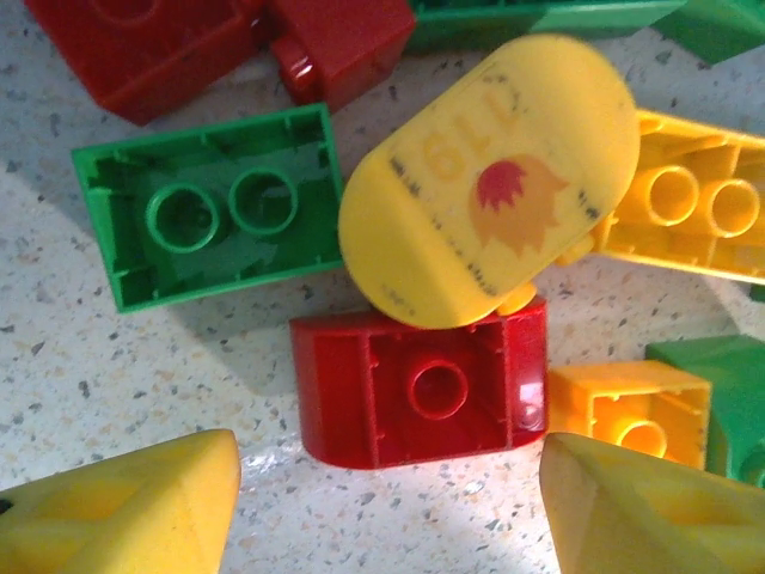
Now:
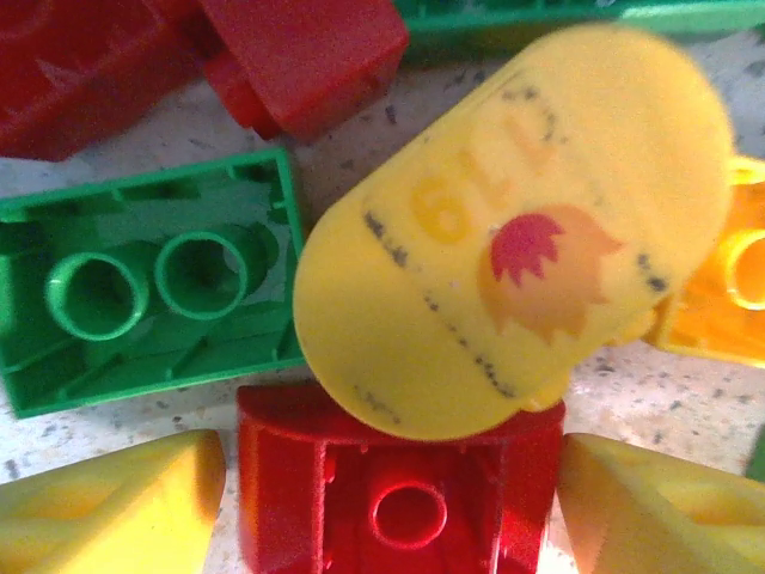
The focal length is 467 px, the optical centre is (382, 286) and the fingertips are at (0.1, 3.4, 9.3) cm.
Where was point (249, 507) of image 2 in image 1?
[310, 399]
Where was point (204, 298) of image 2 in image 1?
[265, 218]
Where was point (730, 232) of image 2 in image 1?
[645, 171]
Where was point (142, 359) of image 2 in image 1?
[217, 268]
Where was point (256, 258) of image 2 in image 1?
[302, 191]
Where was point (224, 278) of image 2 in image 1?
[278, 204]
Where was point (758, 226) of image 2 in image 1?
[664, 164]
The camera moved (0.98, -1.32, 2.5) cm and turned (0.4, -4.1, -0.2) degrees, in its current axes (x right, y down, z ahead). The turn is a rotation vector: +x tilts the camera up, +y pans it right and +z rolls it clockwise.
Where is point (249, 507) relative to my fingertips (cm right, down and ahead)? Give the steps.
In image 1: (310, 399)
Lens distortion: small
Without the rotation = (310, 399) rotated by (-0.4, 4.1, 0.2) degrees = (343, 401)
Parallax in y = 401 - 507 = -106 px
Pixels from centre = 401 - 286 = 115 px
Depth = (focal length × move down - pixels from centre × move ahead) / parallax = (467 × (-1.32) - 115 × 2.5) / (-106) = (-616.44 - 287.5) / (-106) = -903.94 / (-106) = 8.5 cm
Right of the camera = (x - centre x) × depth / focal length = (249 - 382) × 8.5 / 467 = -2.4 cm
Down from the camera = (y - centre y) × depth / focal length = (507 - 286) × 8.5 / 467 = 4.0 cm
From the fingertips = (right, down, depth) - fingertips = (-2.4, 4.0, 8.5) - (0.1, 3.4, 9.3) = (-2.5, 0.6, -0.8) cm
Between the fingers? maybe
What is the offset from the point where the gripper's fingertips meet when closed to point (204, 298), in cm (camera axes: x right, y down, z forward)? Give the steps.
In image 1: (265, 218)
Lens distortion: small
Without the rotation = (265, 218) rotated by (-0.4, 4.1, 0.2) degrees = (300, 222)
Parallax in x = 300 - 204 = 96 px
Pixels from centre = 300 - 382 = -82 px
Depth = (focal length × move right - pixels from centre × move ahead) / parallax = (467 × 0.98 - (-82) × 2.5) / 96 = (457.66 - (-205)) / 96 = 662.66 / 96 = 6.9 cm
Right of the camera = (x - centre x) × depth / focal length = (204 - 382) × 6.9 / 467 = -2.6 cm
Down from the camera = (y - centre y) × depth / focal length = (298 - 286) × 6.9 / 467 = 0.2 cm
From the fingertips = (right, down, depth) - fingertips = (-2.6, 0.2, 6.9) - (0.1, 3.4, 9.3) = (-2.7, -3.2, -2.4) cm
Between the fingers? no
